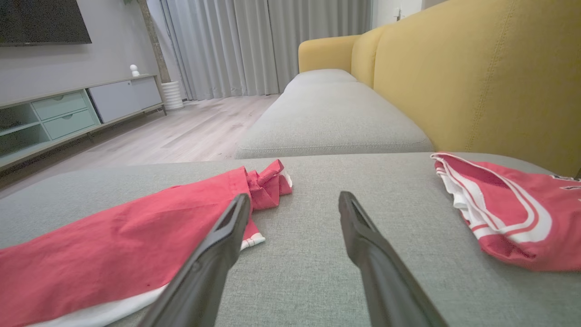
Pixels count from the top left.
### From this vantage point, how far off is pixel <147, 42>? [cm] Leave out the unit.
292.4

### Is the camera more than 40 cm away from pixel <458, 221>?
no

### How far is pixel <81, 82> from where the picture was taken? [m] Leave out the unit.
2.138

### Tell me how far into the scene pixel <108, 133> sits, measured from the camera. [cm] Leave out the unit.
234.4

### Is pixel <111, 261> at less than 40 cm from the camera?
yes

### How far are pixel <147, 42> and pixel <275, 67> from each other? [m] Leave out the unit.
1.786

